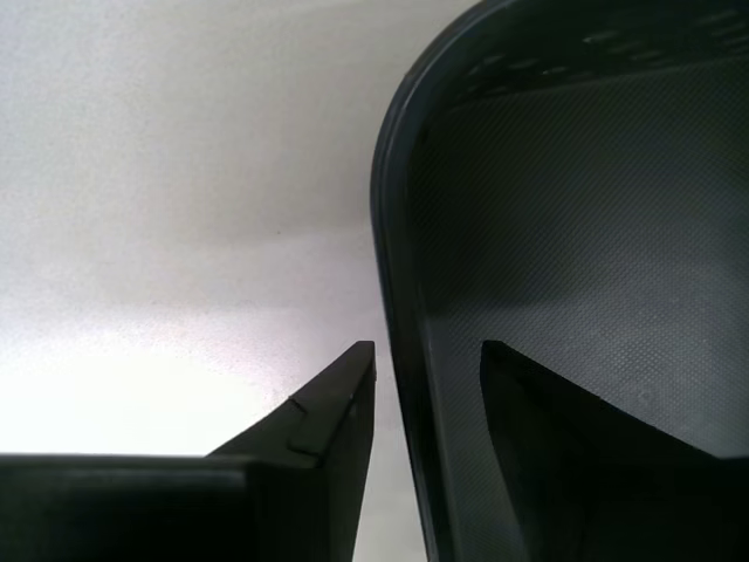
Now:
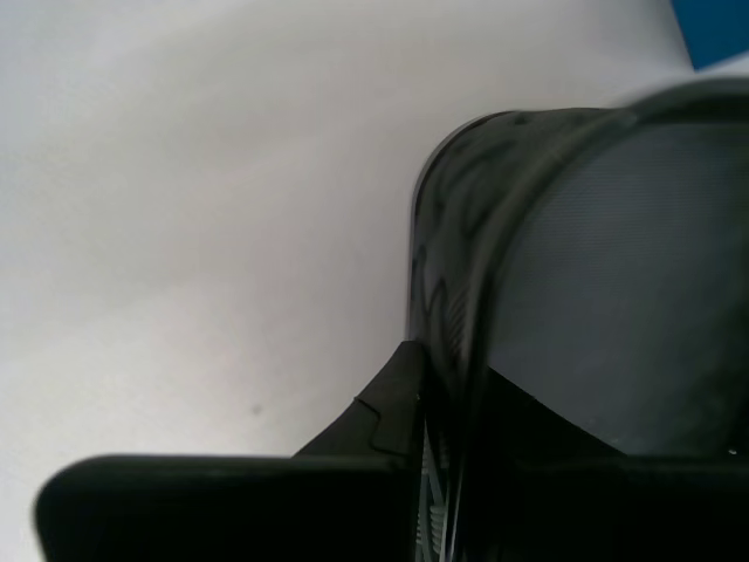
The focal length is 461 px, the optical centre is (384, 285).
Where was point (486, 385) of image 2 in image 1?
on the gripper
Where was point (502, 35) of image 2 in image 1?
out of view
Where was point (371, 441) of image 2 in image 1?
on the gripper
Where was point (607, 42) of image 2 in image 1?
out of view
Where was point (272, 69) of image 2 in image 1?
out of view
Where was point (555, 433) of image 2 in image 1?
on the gripper
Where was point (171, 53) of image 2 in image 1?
out of view
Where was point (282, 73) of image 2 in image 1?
out of view
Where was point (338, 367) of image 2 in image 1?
out of view
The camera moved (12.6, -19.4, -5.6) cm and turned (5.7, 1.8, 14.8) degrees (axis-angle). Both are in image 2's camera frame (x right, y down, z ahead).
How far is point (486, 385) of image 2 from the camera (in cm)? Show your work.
In image 1: it moves with the camera, so can't triangulate
Depth ~ 7.8 cm
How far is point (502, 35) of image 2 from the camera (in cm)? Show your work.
In image 1: out of view, so can't triangulate
Depth ~ 16.7 cm
